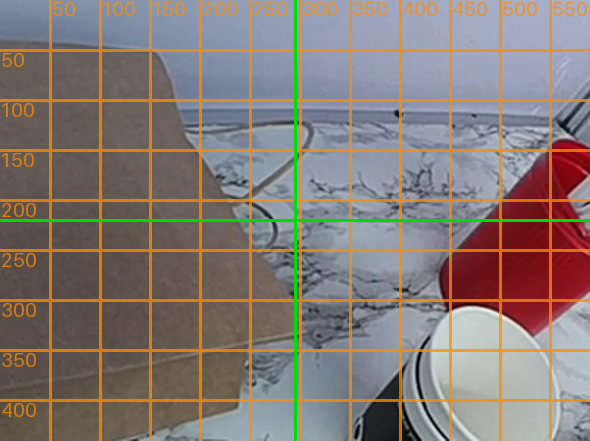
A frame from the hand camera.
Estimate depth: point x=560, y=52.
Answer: 71.0 centimetres.
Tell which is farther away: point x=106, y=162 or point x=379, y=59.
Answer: Point x=379, y=59.
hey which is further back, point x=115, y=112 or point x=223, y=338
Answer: Point x=115, y=112.
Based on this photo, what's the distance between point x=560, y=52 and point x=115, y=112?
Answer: 60.0 centimetres.
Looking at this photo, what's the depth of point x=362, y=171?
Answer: 56.5 centimetres.
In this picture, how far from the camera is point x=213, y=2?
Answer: 46.1 centimetres.
